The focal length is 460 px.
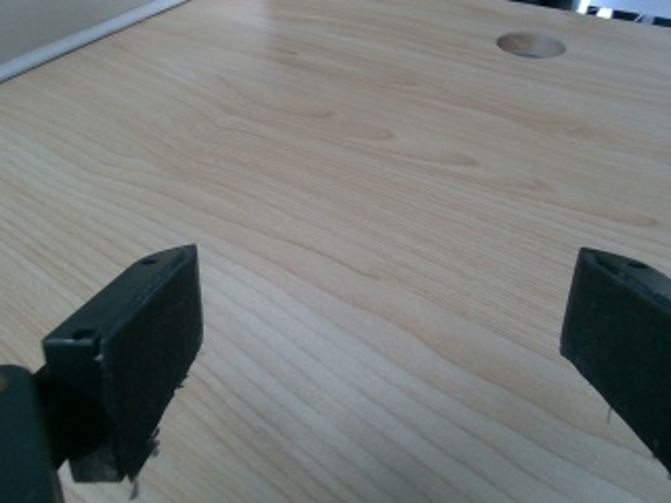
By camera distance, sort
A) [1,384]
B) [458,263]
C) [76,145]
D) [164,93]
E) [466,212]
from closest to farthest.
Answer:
[1,384] → [458,263] → [466,212] → [76,145] → [164,93]

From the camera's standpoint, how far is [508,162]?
23.4 cm

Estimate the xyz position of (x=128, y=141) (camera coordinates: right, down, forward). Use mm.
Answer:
(-118, -63, 259)

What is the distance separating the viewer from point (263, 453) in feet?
0.446

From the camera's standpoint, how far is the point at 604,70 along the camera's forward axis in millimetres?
305

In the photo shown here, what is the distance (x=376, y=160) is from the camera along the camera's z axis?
23.9cm

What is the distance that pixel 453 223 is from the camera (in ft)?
0.668

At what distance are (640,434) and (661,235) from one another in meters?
0.152

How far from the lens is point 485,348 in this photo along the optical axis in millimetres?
159

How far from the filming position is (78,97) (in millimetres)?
301

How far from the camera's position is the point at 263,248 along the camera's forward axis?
196mm

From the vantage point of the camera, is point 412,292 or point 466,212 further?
point 466,212

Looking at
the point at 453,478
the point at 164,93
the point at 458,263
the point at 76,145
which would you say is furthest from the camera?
the point at 164,93

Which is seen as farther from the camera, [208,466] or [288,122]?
[288,122]

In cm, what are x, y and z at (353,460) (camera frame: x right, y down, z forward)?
(0.5, 6.1, 13.4)

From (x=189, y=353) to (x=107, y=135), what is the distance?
22.1 cm

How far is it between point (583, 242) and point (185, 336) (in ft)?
0.562

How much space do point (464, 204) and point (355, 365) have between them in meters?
0.099

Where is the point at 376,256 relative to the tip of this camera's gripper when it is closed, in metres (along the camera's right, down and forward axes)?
(0.008, -0.004, 0.078)

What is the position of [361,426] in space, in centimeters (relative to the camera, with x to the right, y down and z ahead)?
(0.8, 5.4, 14.1)

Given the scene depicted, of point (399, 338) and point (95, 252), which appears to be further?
point (95, 252)

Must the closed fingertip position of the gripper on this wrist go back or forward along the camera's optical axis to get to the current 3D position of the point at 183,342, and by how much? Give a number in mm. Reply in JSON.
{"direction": "back", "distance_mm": 24}

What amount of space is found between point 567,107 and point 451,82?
72 millimetres

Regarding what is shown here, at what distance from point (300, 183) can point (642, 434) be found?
178 millimetres

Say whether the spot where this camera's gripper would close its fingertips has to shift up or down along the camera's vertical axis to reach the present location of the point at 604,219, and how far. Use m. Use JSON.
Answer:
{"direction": "up", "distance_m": 0.021}

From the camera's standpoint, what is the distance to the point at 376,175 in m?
0.230

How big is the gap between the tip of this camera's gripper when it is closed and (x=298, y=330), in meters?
0.063
